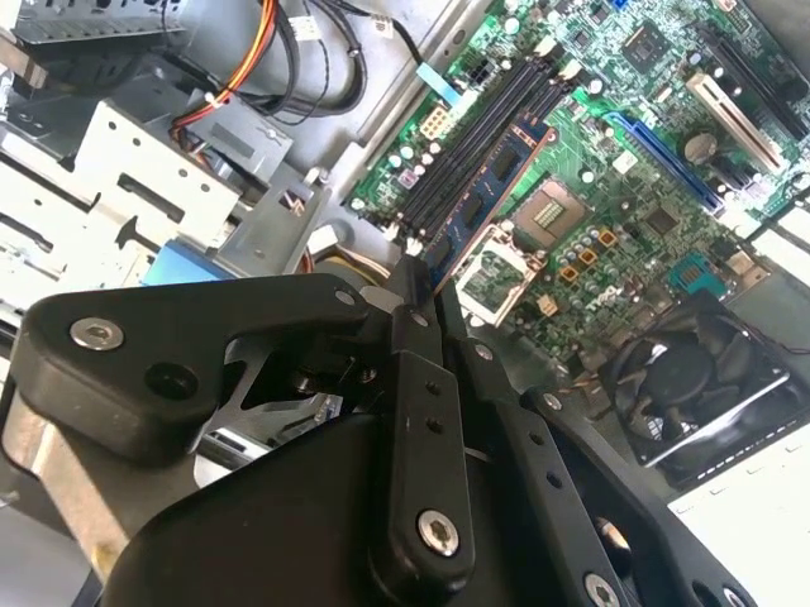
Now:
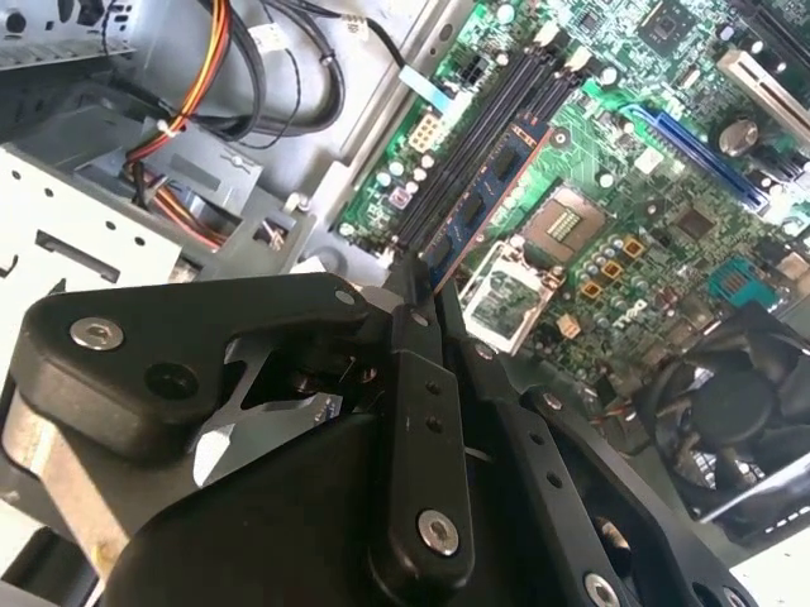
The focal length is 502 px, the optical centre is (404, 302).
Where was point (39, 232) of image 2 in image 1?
[122, 174]
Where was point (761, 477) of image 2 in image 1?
[695, 429]
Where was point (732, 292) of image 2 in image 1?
[688, 283]
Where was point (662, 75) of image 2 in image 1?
[640, 89]
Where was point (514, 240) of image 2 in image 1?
[505, 225]
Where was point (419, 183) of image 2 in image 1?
[426, 167]
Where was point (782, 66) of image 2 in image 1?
[738, 90]
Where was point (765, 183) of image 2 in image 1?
[720, 189]
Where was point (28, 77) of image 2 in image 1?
[107, 46]
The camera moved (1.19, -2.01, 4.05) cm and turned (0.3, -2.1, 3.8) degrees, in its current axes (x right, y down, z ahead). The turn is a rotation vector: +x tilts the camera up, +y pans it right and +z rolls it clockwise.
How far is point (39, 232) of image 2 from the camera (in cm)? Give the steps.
Match in image 1: (122, 174)
Lens distortion: small
Without the rotation = (122, 174) rotated by (-0.3, 2.1, -3.8) degrees = (138, 197)
Parallax in x = 138 − 39 = 99 px
Pixels from centre = 138 − 404 = -266 px
Depth = (focal length × move right − pixels from centre × move ahead) / parallax = (502 × 1.19 − (-266) × 4.05) / 99 = (597.38 − (-1077.3)) / 99 = 1674.68 / 99 = 16.9 cm
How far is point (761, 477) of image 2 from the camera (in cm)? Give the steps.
Match in image 1: (695, 429)
Lens distortion: small
Without the rotation = (695, 429) rotated by (-0.3, 2.1, -3.8) degrees = (729, 414)
Parallax in y = 414 − 477 = -63 px
Pixels from centre = 414 − 302 = 112 px
Depth = (focal length × move down − pixels from centre × move ahead) / parallax = (502 × (-2.01) − 112 × 4.05) / (-63) = (-1009.02 − 453.6) / (-63) = -1462.62 / (-63) = 23.2 cm
